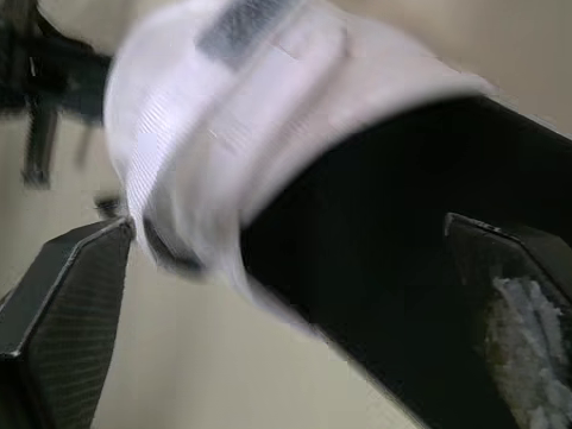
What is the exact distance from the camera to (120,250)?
9.4 centimetres

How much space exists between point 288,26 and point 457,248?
0.225 ft

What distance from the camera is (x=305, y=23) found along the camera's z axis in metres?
0.12

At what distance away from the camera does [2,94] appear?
196 millimetres

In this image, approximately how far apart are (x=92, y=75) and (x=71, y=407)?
17.2 cm

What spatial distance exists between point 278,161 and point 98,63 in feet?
0.42

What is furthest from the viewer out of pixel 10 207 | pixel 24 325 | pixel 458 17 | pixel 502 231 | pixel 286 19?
pixel 10 207

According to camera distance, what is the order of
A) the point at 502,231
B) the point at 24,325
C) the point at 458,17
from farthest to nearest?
the point at 458,17
the point at 502,231
the point at 24,325

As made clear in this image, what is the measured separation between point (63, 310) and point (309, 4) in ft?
0.32

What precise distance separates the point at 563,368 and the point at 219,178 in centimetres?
8.3

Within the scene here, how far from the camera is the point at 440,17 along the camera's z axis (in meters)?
0.17

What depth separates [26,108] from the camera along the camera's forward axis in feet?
0.71

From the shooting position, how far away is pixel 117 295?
9.2 centimetres

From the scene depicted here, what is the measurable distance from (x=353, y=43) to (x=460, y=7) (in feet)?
0.21

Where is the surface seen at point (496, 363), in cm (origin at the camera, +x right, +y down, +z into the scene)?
(3.7, 2.6, 8.6)

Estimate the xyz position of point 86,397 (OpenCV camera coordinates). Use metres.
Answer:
(-0.032, 0.029, 0.074)

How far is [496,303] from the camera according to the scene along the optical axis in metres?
0.09

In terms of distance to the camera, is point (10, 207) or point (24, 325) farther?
point (10, 207)

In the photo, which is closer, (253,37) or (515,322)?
(515,322)

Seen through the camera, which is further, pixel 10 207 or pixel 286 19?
pixel 10 207

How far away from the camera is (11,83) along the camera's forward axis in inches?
7.69

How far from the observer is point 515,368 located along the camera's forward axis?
80 millimetres

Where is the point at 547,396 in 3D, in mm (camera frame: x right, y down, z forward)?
(39, 27, 73)
